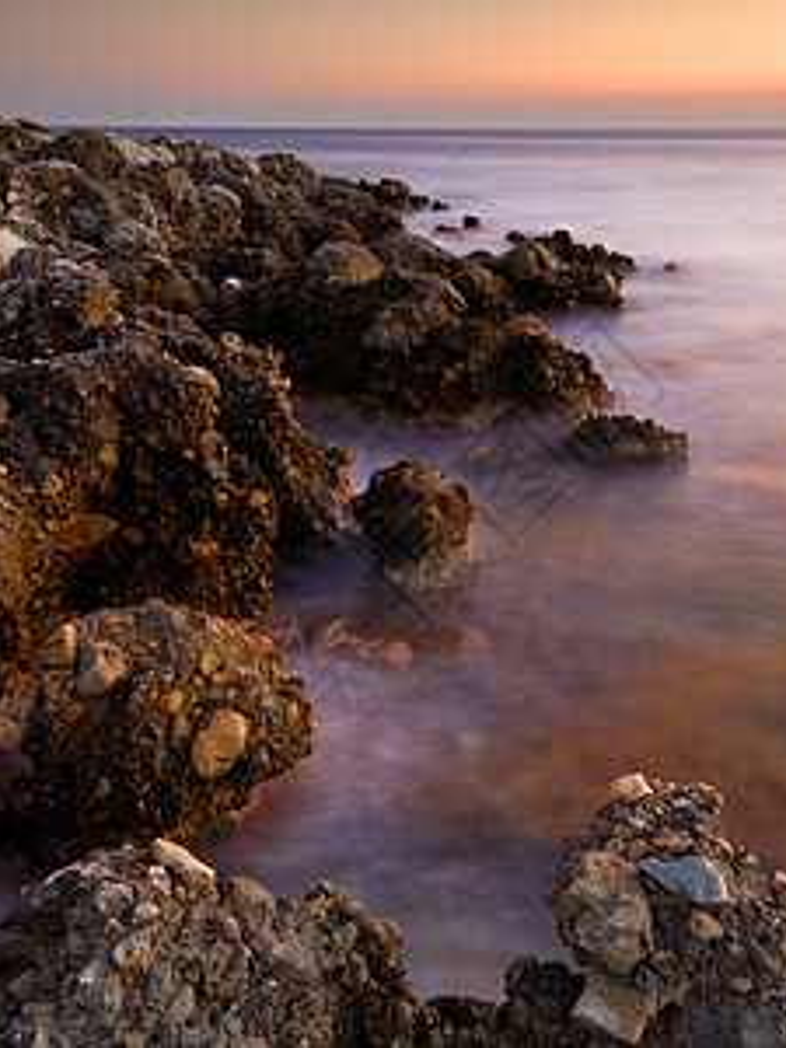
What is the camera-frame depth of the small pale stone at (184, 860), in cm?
216.2
